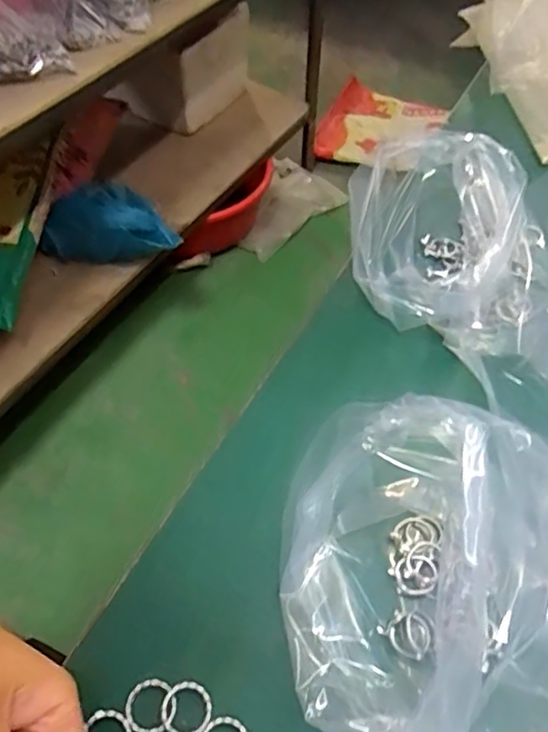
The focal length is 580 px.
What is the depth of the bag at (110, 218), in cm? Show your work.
Edge pixels: (40, 238), (181, 239)
Actual size ≈ 28.6 cm
Apparent size = sqrt((181 - 40)^2 + (239 - 238)^2) = 141 px
Depth = focal length * actual size / apparent size = 580 * 28.6 / 141 = 117.6 cm
